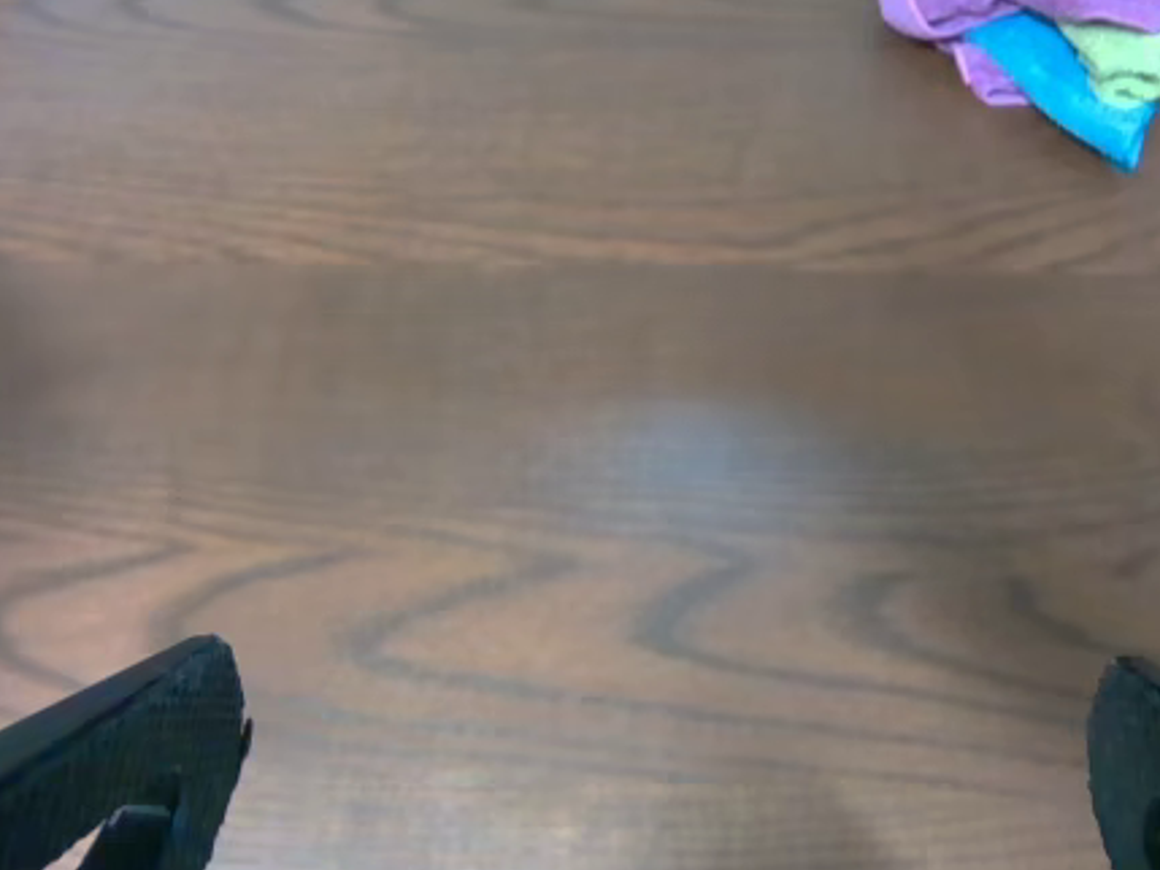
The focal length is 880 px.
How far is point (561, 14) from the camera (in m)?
0.626
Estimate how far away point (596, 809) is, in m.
0.374
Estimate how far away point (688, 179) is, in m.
0.544
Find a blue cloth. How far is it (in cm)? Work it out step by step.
Location: (1020, 39)
Opposite edges: (988, 23), (1142, 141)
Apparent span = √((1142 − 988)² + (141 − 23)²) = 194 px
Real span ≈ 12.1 cm
Distance from the camera = focal length × real span ÷ apparent span = 880 × 12.1 ÷ 194 = 54.9 cm
